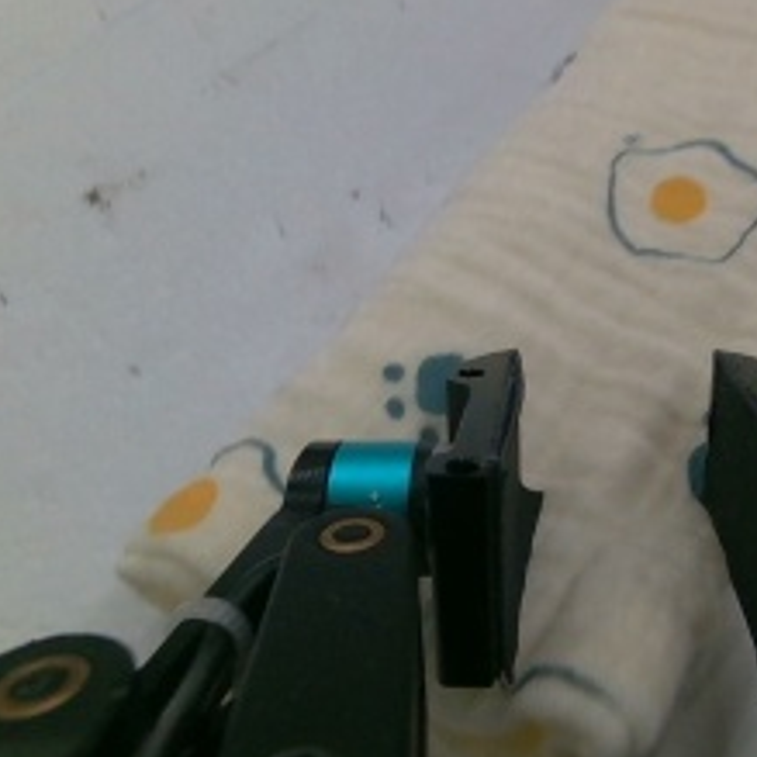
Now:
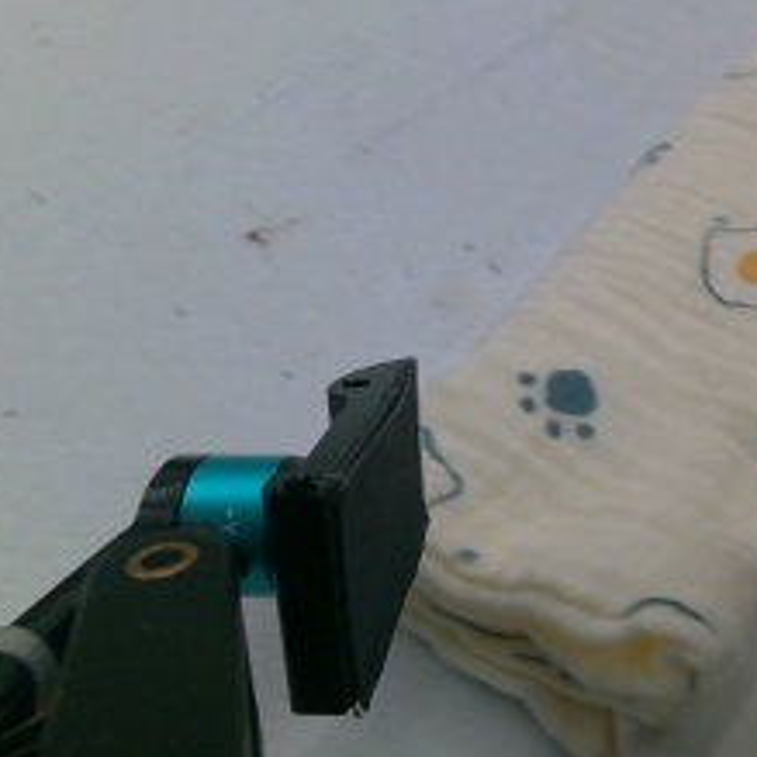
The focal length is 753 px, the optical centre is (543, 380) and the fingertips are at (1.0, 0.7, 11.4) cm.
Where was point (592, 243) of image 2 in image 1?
[475, 186]
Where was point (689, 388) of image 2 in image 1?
[589, 369]
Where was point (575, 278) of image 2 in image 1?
[452, 232]
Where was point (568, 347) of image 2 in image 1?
[443, 324]
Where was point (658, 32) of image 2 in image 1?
out of view
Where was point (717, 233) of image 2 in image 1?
[627, 158]
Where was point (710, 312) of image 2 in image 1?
[617, 265]
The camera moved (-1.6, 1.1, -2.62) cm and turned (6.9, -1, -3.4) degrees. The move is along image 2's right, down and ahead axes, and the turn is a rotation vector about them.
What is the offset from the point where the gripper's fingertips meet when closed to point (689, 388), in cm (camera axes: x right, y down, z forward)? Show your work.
Same point in image 1: (589, 369)
Lens distortion: small
Corrected for the turn = (589, 369) rotated by (-6.9, 1, 3.4) degrees = (600, 463)
Shift in x = 600 − 689 = -89 px
Pixels from centre = 600 − 543 = 57 px
Depth = (focal length × move right − pixels from centre × move ahead) / shift = (753 × (-1.6) − 57 × (-2.62)) / (-89) = (-1204.8 − (-149.34)) / (-89) = -1055.46 / (-89) = 11.9 cm
Right of the camera = (x − centre x) × depth / focal length = (689 − 543) × 11.9 / 753 = 2.3 cm
Down from the camera = (y − centre y) × depth / focal length = (388 − 380) × 11.9 / 753 = 0.1 cm
Offset = (right, down, depth) − fingertips = (2.3, 0.1, 11.9) − (1.0, 0.7, 11.4) = (1.3, -0.6, 0.5) cm
If I closed now, would that point be between the fingertips? maybe
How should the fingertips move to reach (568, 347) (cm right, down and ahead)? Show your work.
Same point in image 1: (443, 324)
Lens distortion: small
Corrected for the turn = (443, 324) rotated by (-6.9, 1, 3.4) degrees = (457, 409)
Shift in x = 457 − 568 = -111 px
Pixels from centre = 457 − 543 = -86 px
Depth = (focal length × move right − pixels from centre × move ahead) / shift = (753 × (-1.6) − (-86) × (-2.62)) / (-111) = (-1204.8 − 225.32) / (-111) = -1430.12 / (-111) = 12.9 cm
Right of the camera = (x − centre x) × depth / focal length = (568 − 543) × 12.9 / 753 = 0.4 cm
Down from the camera = (y − centre y) × depth / focal length = (347 − 380) × 12.9 / 753 = -0.6 cm
Offset = (right, down, depth) − fingertips = (0.4, -0.6, 12.9) − (1.0, 0.7, 11.4) = (-0.6, -1.3, 1.5) cm
If I closed now, would that point be between the fingertips? no
